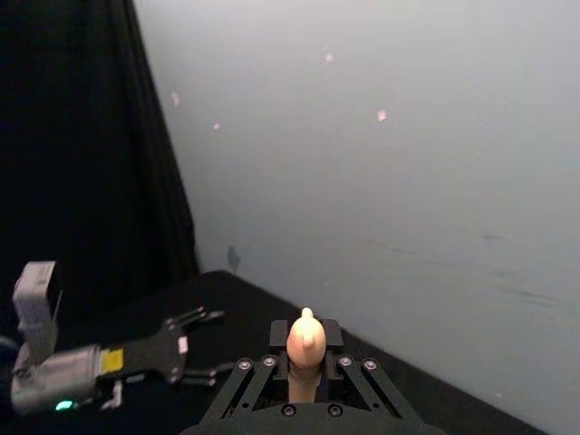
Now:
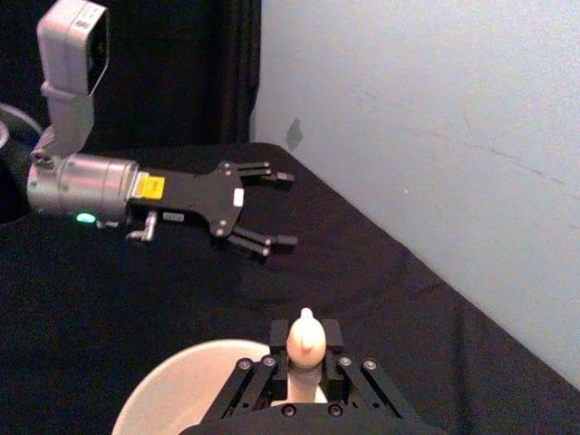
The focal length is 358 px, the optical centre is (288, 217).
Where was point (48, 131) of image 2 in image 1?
[24, 349]
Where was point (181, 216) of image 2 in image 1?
[141, 375]
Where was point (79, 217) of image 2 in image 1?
[58, 407]
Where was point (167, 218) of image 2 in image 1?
[130, 381]
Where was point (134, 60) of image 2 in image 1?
[81, 239]
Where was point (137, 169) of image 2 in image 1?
[99, 350]
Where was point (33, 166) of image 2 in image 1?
[15, 379]
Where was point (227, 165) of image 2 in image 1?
[169, 321]
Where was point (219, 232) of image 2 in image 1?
[173, 379]
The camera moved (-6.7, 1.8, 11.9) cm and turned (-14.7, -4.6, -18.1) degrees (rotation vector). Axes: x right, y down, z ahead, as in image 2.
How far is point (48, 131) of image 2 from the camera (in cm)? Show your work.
Match in image 1: (24, 349)
Lens distortion: small
Without the rotation = (24, 349) rotated by (14.7, 4.6, 18.1) degrees = (61, 174)
Disparity in y = 174 - 131 = 43 px
Pixels from centre = 174 - 217 = -43 px
Depth = (focal length · move down - pixels from centre · move ahead) / disparity = (358 · 1.8 - (-43) · 11.9) / 43 = (644.4 - (-511.7)) / 43 = 1156.1 / 43 = 26.9 cm
